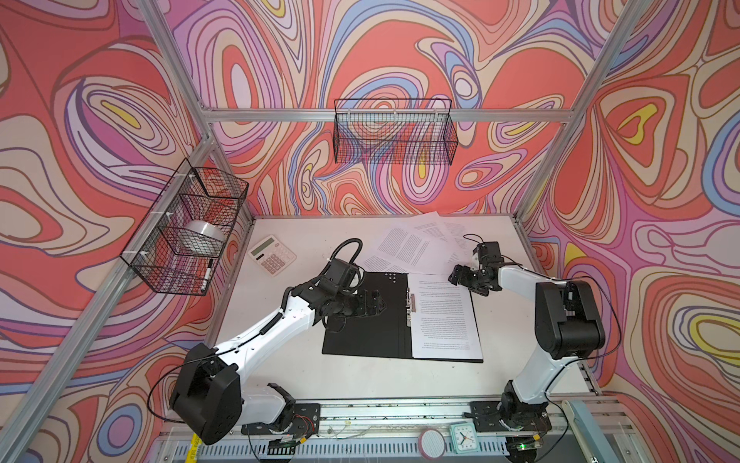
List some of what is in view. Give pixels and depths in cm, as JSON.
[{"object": "white tape roll", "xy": [204, 231], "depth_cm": 75.0}, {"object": "small teal alarm clock", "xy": [464, 437], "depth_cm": 70.5}, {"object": "pink desk calculator", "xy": [270, 253], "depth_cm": 107.9}, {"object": "metal folder clip mechanism", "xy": [411, 297], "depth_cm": 96.8}, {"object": "round pink white disc", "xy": [432, 443], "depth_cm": 67.9}]
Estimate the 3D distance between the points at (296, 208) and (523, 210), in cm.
99.7
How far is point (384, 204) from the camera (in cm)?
124.2
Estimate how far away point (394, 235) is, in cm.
117.7
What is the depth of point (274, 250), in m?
1.085
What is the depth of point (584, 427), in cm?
69.6
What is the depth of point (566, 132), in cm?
95.9
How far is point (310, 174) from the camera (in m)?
1.117
